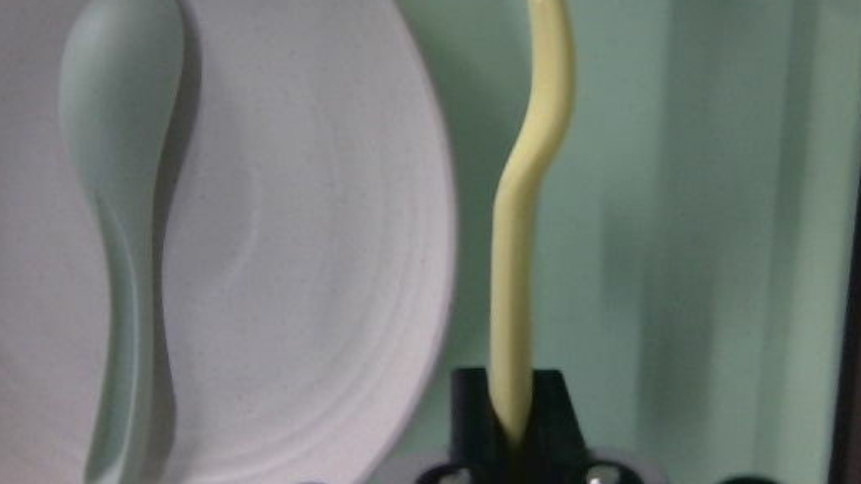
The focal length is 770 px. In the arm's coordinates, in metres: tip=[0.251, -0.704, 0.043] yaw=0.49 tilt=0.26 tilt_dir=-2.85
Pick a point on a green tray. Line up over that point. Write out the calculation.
Green tray: pixel (711, 75)
Where the gripper would land: (536, 357)
Error right in the picture ≈ 0.043 m
Error up in the picture ≈ 0.072 m
Picture right, in the arm's axes = (cos(yaw), sin(yaw)) = (cos(0.49), sin(0.49)) = (0.882, 0.471)
Picture up, in the arm's axes = (-sin(yaw), cos(yaw)) = (-0.471, 0.882)
Move = error right · picture right + error up · picture up = 0.043 · (0.882, 0.471) + 0.072 · (-0.471, 0.882) = (0.004, 0.084) m
Goal = tip + move = (0.251, -0.704) + (0.004, 0.084) = (0.255, -0.620) m
Distance to move = √(0.004² + 0.084²) = 0.084 m
Lined up before moving (within 0.02 m)? 0.084 ≥ 0.02, so no
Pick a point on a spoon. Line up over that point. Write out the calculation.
Spoon: pixel (124, 242)
Where the gripper would land: (536, 357)
Error right in the picture ≈ -0.111 m
Error up in the picture ≈ 0.031 m
Picture right, in the arm's axes = (cos(yaw), sin(yaw)) = (cos(0.49), sin(0.49)) = (0.882, 0.471)
Picture up, in the arm's axes = (-sin(yaw), cos(yaw)) = (-0.471, 0.882)
Move = error right · picture right + error up · picture up = -0.111 · (0.882, 0.471) + 0.031 · (-0.471, 0.882) = (-0.113, -0.025) m
Goal = tip + move = (0.251, -0.704) + (-0.113, -0.025) = (0.138, -0.729) m
Distance to move = √((-0.113)² + (-0.025)²) = 0.116 m
Lined up before moving (within 0.02 m)? 0.116 ≥ 0.02, so no
